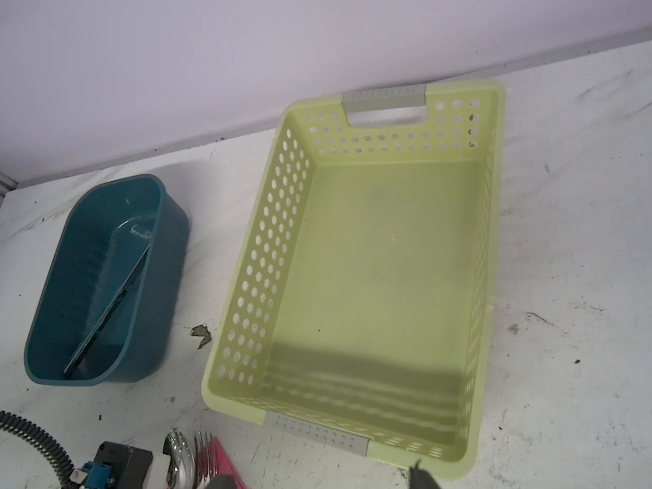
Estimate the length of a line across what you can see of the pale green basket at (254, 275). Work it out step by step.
Real span ≈ 29.6 cm
Edges: (331, 444), (432, 84)
Apparent span = √((432 − 331)² + (444 − 84)²) = 374 px
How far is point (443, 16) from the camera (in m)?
0.383
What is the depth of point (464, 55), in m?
0.419
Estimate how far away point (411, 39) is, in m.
0.408
